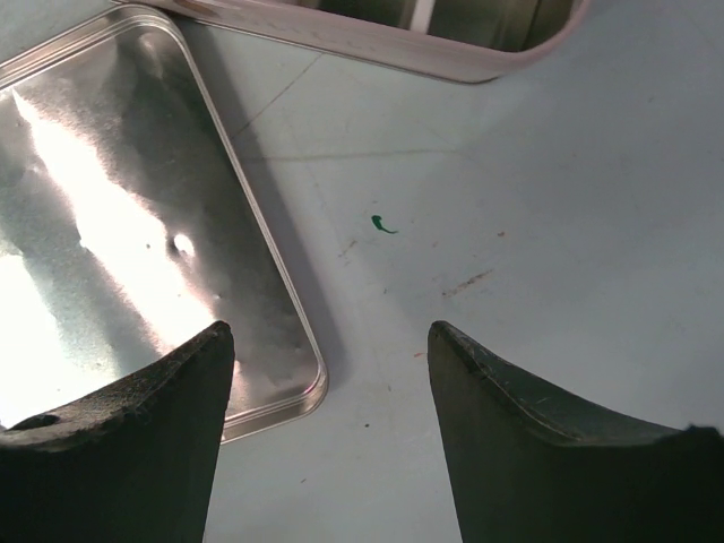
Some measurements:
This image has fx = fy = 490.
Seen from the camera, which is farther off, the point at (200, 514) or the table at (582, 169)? the table at (582, 169)
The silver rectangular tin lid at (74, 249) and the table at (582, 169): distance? 22.4 cm
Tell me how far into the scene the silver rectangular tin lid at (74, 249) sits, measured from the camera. 21.2 cm
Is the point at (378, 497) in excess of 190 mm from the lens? yes
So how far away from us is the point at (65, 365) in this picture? 22.7 cm
